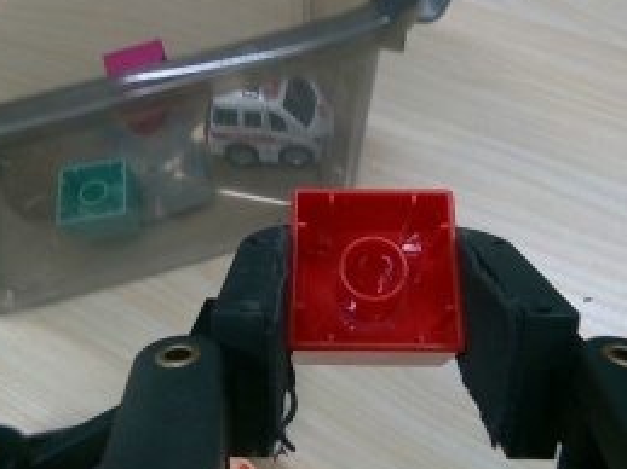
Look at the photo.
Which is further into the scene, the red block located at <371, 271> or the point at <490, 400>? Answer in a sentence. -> Comparing how far the red block located at <371, 271> and the point at <490, 400> are from the camera, the farther is the red block located at <371, 271>.
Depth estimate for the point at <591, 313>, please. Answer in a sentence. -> The estimated depth of the point at <591, 313> from the camera is 0.231 meters.
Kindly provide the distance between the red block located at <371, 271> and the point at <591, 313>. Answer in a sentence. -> The distance from the red block located at <371, 271> to the point at <591, 313> is 0.171 meters.
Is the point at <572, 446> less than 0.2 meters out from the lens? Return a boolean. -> true
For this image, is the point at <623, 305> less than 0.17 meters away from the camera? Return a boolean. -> false
